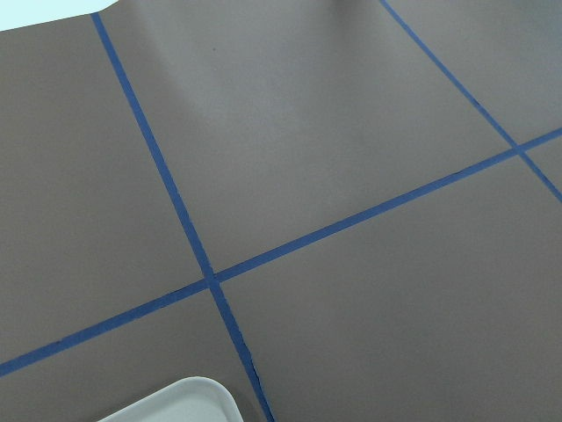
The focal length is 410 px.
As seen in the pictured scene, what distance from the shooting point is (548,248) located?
436 mm

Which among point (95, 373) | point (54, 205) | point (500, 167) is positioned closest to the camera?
point (95, 373)

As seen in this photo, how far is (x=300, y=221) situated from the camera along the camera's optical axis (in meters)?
0.415

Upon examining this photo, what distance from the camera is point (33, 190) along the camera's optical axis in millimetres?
397

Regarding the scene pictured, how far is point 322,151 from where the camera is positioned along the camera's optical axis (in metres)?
0.462

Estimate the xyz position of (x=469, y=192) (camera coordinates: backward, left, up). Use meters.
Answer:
(-0.459, -0.211, 0.024)

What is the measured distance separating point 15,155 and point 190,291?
0.763 ft

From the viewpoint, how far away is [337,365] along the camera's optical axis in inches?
13.89

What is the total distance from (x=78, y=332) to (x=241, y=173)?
21.2 centimetres

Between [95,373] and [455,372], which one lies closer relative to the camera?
[95,373]

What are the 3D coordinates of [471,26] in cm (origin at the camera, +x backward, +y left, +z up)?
(-60.7, -28.3, 27.8)

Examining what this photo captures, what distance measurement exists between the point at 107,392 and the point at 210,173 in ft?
0.727

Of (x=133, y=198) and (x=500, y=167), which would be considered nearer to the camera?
(x=133, y=198)

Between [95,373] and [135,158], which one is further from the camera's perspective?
[135,158]

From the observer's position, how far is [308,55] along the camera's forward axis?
1.752 feet

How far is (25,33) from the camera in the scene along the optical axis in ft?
1.618

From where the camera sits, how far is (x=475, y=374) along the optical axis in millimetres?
363

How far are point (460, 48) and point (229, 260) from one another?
455 millimetres

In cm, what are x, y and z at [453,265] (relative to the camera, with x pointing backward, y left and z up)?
(-41.2, -17.3, -5.3)

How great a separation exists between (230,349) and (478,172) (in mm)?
341

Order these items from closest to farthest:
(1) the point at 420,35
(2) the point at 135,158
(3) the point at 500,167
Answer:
1. (2) the point at 135,158
2. (3) the point at 500,167
3. (1) the point at 420,35

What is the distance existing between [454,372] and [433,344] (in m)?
0.028

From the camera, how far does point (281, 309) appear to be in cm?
37.0
